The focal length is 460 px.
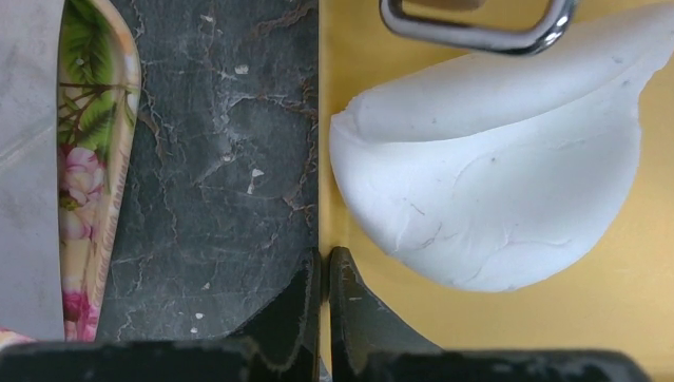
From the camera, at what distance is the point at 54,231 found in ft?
0.443

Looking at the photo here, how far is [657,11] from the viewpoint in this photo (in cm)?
10.7

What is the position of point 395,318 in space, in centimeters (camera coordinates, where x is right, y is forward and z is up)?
(1.2, 9.0, -2.5)

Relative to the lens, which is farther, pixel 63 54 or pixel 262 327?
pixel 63 54

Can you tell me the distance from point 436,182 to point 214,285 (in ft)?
0.282

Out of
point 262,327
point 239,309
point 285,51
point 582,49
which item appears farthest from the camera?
point 239,309

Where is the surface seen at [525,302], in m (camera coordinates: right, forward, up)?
(0.068, 0.162, -0.040)

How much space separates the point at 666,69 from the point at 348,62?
0.092 meters

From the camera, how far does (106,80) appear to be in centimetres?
12.7

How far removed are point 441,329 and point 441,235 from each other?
0.058m

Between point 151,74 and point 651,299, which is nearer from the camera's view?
point 151,74

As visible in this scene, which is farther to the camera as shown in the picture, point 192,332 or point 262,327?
point 192,332

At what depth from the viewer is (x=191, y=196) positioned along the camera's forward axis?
0.474ft

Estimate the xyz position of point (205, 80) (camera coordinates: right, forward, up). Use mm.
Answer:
(-38, 130, 31)

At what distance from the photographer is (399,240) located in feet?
0.410

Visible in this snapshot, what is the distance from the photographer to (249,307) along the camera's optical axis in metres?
0.163

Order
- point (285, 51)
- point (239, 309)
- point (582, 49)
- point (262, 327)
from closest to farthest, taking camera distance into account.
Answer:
point (262, 327), point (582, 49), point (285, 51), point (239, 309)

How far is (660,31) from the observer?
105 millimetres

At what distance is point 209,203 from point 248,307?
0.043 m

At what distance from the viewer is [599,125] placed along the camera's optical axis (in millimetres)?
117

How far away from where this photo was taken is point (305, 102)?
134 mm

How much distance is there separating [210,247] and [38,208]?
0.168ft

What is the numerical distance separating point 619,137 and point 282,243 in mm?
103
